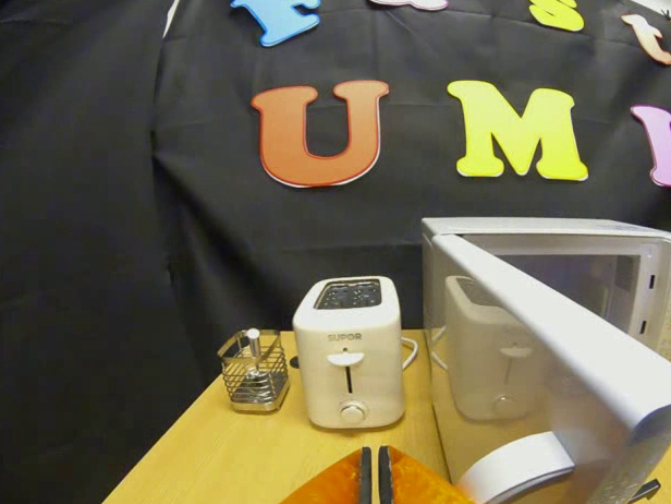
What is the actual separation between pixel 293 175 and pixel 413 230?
0.987ft

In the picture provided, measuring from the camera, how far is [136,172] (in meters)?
0.712

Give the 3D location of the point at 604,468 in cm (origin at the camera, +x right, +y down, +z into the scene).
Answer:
(7.8, 7.0, 6.0)

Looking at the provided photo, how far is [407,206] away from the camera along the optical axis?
75.3cm

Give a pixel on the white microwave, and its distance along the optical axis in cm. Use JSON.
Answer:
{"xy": [647, 283], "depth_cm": 33.5}

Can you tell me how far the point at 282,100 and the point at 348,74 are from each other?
169mm

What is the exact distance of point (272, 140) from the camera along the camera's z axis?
76.0 centimetres

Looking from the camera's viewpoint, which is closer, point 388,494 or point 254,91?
point 388,494

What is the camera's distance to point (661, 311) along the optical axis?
0.314 metres

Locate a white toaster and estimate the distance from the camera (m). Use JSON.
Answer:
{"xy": [348, 351], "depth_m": 0.345}

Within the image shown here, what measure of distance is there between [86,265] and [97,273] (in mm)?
33

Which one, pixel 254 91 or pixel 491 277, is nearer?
pixel 491 277

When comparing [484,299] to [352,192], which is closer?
[484,299]

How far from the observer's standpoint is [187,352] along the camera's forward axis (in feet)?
2.578

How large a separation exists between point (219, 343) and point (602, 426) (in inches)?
33.08

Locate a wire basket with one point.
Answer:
(255, 373)

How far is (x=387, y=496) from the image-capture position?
0.083 meters

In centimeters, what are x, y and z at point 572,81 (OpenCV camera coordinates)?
(60.3, -57.2, 68.3)

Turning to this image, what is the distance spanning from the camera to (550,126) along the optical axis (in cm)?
70.8

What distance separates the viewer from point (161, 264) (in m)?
0.762
